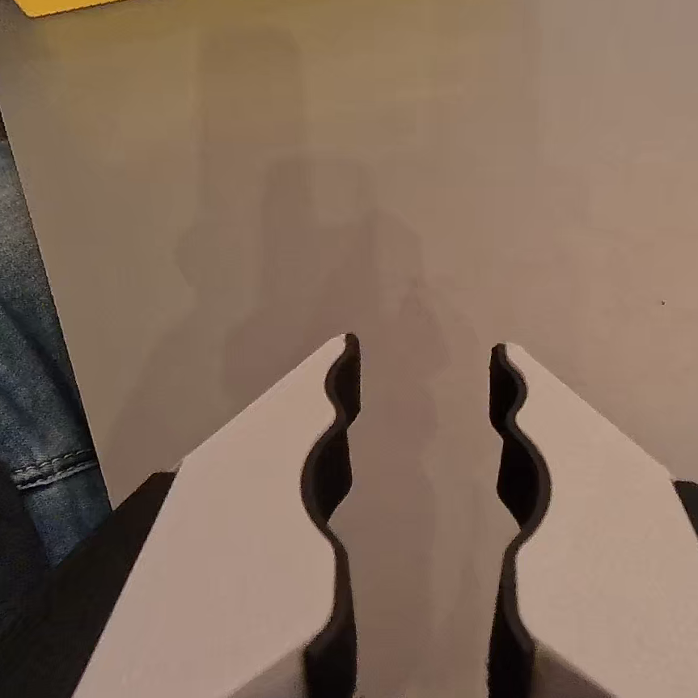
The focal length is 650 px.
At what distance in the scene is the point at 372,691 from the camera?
0.680ft

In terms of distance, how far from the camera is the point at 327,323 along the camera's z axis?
10.87 inches

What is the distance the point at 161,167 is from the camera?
33.3cm

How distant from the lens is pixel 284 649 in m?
0.067

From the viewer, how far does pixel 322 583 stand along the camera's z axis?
75 millimetres

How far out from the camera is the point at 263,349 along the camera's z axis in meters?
0.277

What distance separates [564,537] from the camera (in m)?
0.079
